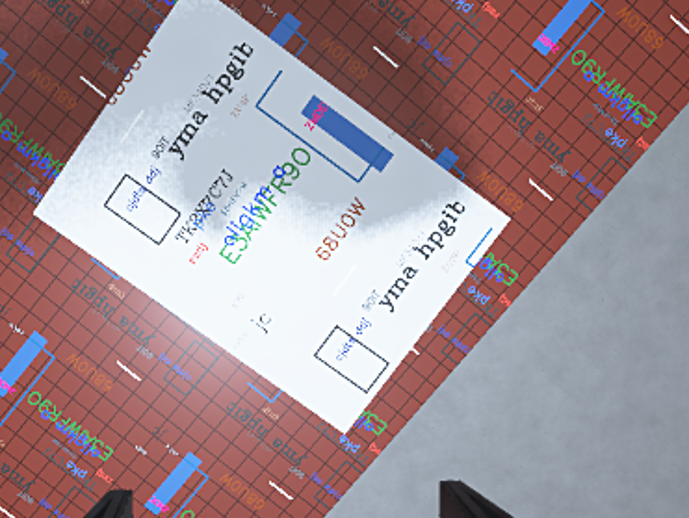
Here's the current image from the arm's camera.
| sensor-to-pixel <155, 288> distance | 34.5 cm |
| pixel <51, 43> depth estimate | 31.1 cm |
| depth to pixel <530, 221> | 39.7 cm |
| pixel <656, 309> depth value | 142.0 cm |
